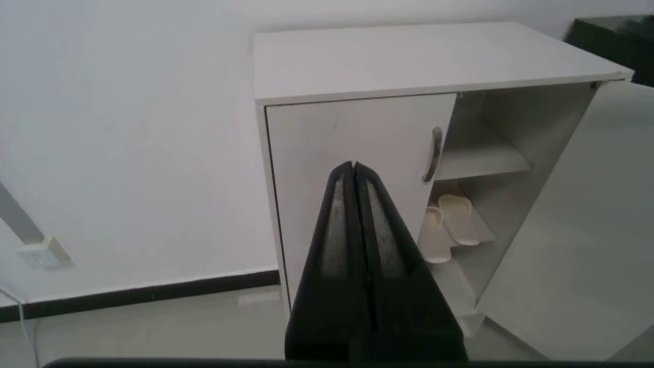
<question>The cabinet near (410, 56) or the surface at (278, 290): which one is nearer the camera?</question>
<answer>the cabinet near (410, 56)</answer>
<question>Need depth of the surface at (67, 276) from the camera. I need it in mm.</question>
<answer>approximately 898 mm</answer>
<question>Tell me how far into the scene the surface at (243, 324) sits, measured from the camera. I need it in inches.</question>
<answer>approximately 38.5 in</answer>
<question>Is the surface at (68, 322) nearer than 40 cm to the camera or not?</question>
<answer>nope</answer>
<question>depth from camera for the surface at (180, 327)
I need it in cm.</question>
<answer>approximately 96.6 cm</answer>
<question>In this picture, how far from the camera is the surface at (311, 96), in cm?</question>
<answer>approximately 38.8 cm</answer>
